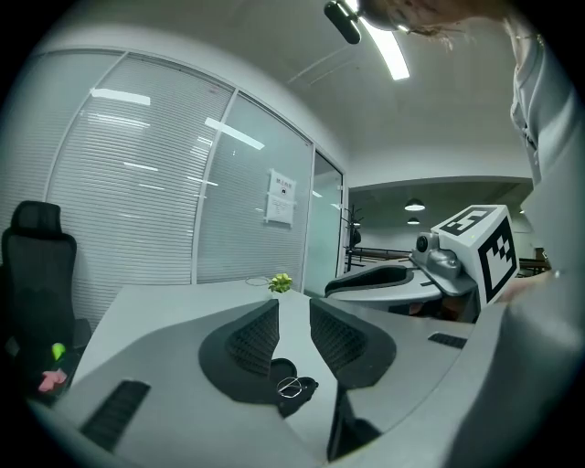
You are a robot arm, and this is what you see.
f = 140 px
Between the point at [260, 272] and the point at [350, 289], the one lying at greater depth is the point at [260, 272].
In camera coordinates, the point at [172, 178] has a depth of 62.8 cm.
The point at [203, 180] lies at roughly 76.1 cm from the camera.
